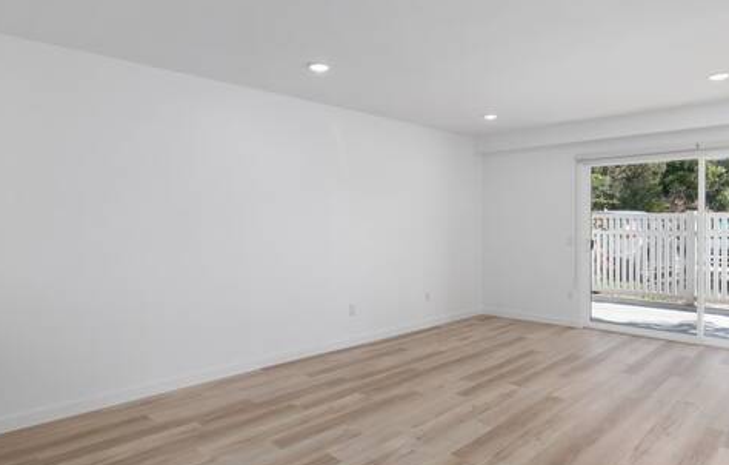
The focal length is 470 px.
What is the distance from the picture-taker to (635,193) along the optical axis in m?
8.73

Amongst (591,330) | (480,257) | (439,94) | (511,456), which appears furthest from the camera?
(480,257)

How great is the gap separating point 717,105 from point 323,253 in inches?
162

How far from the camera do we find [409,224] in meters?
5.58

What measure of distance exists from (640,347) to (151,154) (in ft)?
15.8

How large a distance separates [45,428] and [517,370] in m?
3.38

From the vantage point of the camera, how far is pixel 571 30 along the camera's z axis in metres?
2.68

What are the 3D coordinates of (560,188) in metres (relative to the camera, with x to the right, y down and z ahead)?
(2.45, -0.55, 5.59)

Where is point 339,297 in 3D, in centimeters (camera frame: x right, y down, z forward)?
(-24, 66, 487)

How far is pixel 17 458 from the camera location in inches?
110

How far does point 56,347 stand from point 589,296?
5.24 meters

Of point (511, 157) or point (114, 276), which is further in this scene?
point (511, 157)

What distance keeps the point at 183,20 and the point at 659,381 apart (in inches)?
167

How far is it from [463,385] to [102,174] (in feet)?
10.00

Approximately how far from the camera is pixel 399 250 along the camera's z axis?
5.47 metres

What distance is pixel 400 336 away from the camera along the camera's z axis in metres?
5.33

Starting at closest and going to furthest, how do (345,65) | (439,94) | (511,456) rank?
(511,456) → (345,65) → (439,94)

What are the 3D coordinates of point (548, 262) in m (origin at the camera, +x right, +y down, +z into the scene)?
(2.34, 0.38, 5.74)

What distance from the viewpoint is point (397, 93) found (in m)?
4.23

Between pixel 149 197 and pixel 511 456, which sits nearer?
pixel 511 456

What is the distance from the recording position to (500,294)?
6287mm

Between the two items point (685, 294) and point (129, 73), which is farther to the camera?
point (685, 294)

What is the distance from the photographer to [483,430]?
2.83 meters
